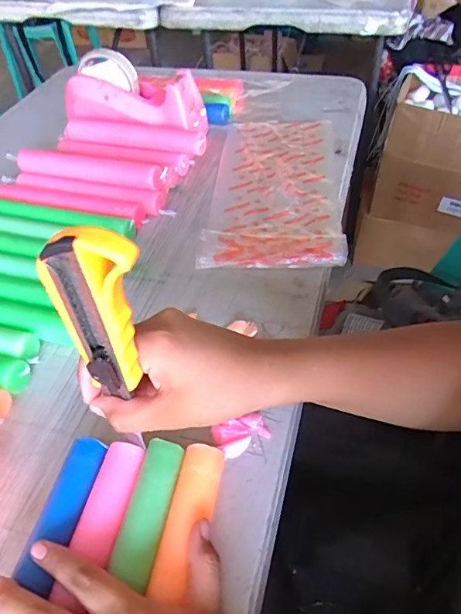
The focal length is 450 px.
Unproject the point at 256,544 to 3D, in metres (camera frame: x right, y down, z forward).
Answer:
(0.018, 0.164, 0.308)

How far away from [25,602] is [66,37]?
227.9cm

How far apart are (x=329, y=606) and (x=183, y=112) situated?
59.5 centimetres

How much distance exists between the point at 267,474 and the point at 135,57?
227.3 centimetres

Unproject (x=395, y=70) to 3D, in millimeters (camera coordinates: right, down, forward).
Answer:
(502, -718, 1372)

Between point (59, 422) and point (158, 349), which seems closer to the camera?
point (158, 349)

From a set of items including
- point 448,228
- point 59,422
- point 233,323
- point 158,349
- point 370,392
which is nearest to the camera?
point 158,349

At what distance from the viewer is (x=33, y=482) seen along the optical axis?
346 millimetres

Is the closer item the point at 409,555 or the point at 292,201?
the point at 409,555

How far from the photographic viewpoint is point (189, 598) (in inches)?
10.10

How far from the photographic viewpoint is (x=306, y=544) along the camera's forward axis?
0.466 m

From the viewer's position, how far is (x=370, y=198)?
1304 millimetres

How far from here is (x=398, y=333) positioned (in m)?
0.336

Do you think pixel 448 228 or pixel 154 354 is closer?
pixel 154 354

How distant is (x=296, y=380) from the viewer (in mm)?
283

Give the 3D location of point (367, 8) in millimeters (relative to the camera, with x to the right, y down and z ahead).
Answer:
(295, -646, 982)

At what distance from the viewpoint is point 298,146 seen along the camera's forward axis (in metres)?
0.620

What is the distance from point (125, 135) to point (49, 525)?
488mm

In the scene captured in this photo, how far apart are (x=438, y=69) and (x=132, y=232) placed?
1129 mm

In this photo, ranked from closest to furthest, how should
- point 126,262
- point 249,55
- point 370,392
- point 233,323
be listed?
point 126,262 → point 370,392 → point 233,323 → point 249,55

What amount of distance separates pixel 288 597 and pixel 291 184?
0.457 meters

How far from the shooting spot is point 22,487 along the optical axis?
344 millimetres

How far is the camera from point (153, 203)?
1.769ft
